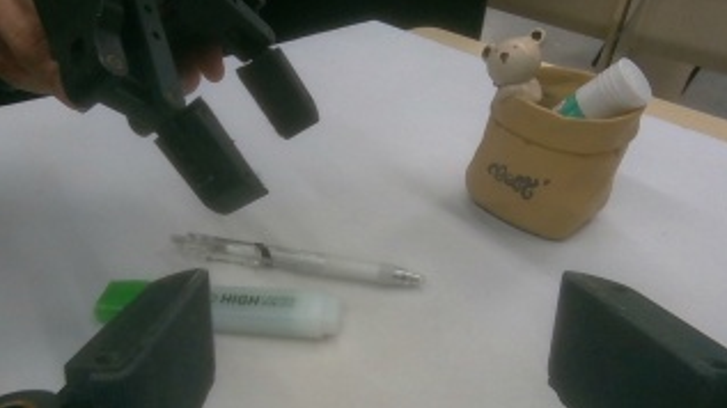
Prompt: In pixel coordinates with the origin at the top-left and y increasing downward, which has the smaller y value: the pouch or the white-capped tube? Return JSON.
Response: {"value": "the white-capped tube"}

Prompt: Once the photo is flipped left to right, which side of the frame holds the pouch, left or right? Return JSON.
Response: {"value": "left"}

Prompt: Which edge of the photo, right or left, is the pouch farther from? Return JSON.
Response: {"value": "left"}

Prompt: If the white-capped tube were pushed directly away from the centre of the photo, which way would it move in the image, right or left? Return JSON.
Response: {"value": "right"}

